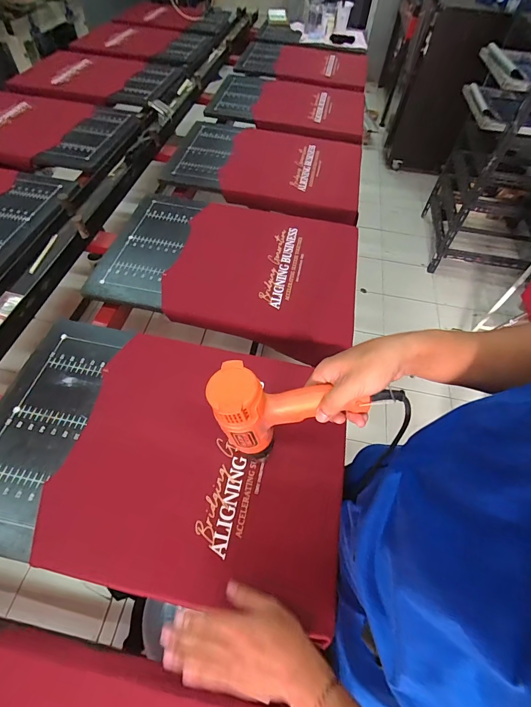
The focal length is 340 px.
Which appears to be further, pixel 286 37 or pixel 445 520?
pixel 286 37

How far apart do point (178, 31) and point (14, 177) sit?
1421mm

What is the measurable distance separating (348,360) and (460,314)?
78.69 inches

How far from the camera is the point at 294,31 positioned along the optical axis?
201.5 cm

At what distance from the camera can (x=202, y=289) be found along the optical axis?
2.548 feet

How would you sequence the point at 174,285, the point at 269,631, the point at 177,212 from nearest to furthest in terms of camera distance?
the point at 269,631 < the point at 174,285 < the point at 177,212

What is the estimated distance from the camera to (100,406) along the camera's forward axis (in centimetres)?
59.1

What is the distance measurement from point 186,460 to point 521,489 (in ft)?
1.461

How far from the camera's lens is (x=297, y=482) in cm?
54.4

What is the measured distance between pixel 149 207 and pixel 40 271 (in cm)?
34.1

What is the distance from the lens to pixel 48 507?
0.500 metres

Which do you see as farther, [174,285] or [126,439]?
[174,285]

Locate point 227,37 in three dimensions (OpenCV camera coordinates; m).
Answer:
(-0.209, -1.729, 1.837)

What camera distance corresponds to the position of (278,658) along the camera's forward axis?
38.7cm

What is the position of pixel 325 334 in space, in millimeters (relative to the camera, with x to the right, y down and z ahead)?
(127, -42, 736)

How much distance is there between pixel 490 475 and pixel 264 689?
1.158 feet

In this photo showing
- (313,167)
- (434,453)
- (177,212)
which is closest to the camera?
(434,453)

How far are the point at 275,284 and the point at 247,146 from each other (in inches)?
24.19

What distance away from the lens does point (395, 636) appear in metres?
0.312

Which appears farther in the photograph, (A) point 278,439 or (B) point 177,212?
(B) point 177,212

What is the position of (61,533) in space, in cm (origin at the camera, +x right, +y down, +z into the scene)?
(-29.0, 25.4, 48.0)

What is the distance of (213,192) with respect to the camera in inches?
41.49

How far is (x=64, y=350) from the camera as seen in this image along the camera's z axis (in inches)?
25.68
